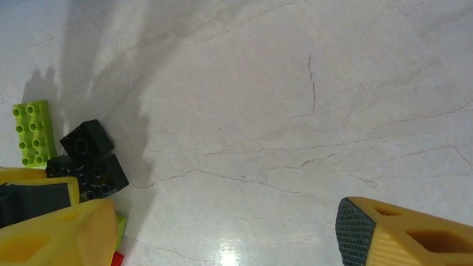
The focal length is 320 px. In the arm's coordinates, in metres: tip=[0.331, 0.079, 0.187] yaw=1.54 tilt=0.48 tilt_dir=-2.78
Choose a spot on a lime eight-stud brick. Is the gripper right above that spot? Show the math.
Lime eight-stud brick: pixel (36, 145)
Spot straight below the gripper: (266, 133)
Offset right in the picture ≈ -0.217 m
Offset up in the picture ≈ -0.015 m
Picture right, in the arm's axes = (cos(yaw), sin(yaw)) = (cos(1.54), sin(1.54)) = (0.031, 1.000)
Picture up, in the arm's axes = (-sin(yaw), cos(yaw)) = (-1.000, 0.031)
Move = offset right · picture right + offset up · picture up = -0.217 · (0.031, 1.000) + (-0.015) · (-1.000, 0.031) = (0.008, -0.217) m
Target = tip + move = (0.331, 0.079) + (0.008, -0.217) = (0.339, -0.138) m
Distance to move = √(0.008² + (-0.217)²) = 0.217 m
Lined up (within 0.02 m)? 0.217 ≥ 0.02, so no
